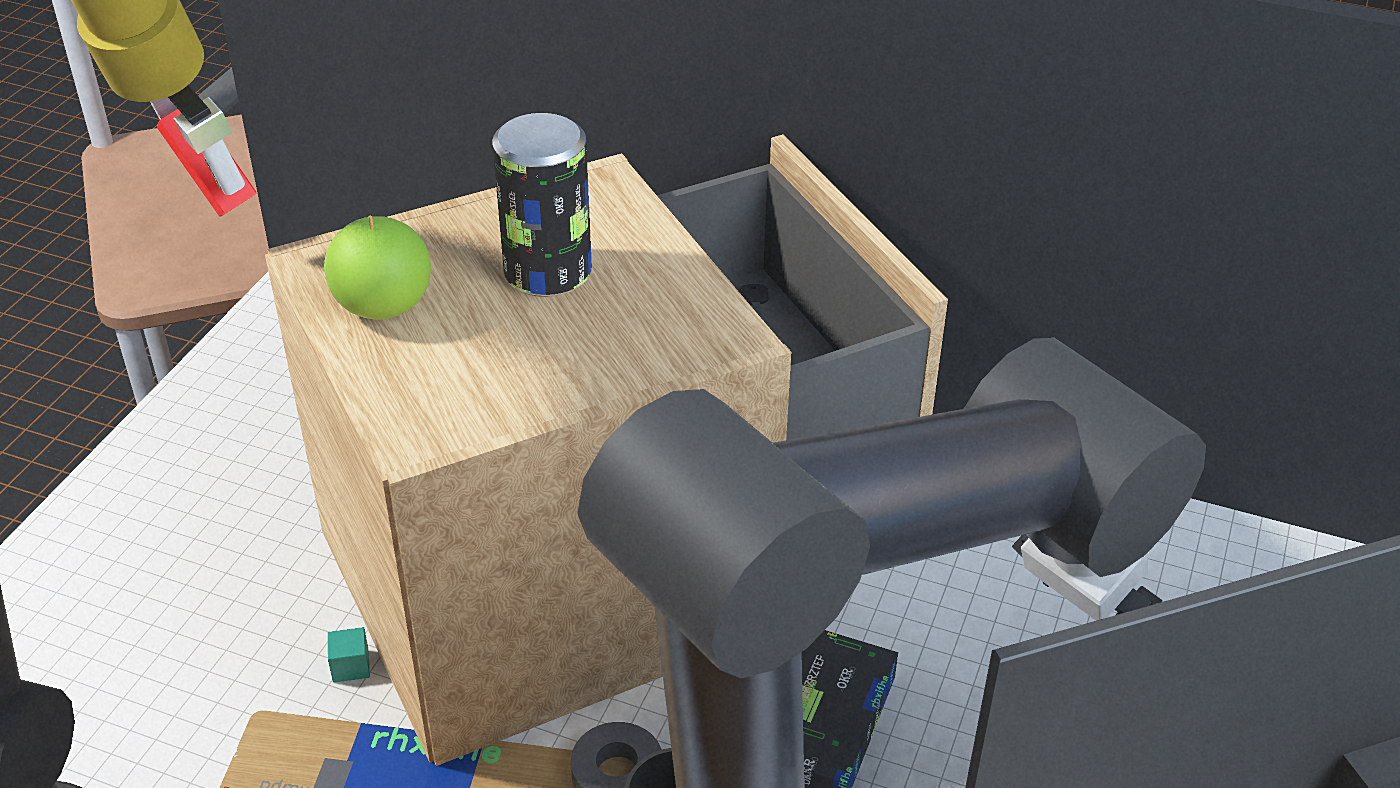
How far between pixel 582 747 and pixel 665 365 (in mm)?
315

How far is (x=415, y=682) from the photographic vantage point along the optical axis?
121.4cm

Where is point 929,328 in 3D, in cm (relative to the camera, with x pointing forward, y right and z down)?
(125.8, 17.5, -5.0)

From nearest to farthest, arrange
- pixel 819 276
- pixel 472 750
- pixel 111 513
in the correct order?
pixel 472 750 → pixel 819 276 → pixel 111 513

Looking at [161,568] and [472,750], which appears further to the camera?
[161,568]

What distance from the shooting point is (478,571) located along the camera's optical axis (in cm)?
116.1

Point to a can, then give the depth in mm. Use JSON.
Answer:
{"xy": [543, 203], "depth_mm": 1160}

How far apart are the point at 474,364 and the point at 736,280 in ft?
1.229

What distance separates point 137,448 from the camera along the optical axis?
1539 millimetres

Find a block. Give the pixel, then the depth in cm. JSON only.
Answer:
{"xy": [348, 654], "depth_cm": 131.9}

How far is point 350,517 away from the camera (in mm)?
1265

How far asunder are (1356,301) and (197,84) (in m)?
2.525

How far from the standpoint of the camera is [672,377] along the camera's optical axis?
115.3cm

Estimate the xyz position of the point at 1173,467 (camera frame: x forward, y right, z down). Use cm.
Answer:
(88.1, 25.3, 3.9)

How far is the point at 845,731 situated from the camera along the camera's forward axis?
126.1 centimetres

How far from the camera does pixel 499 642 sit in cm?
121.9

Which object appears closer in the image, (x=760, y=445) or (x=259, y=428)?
(x=760, y=445)

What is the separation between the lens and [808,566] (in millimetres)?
735

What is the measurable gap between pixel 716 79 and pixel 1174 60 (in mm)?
382
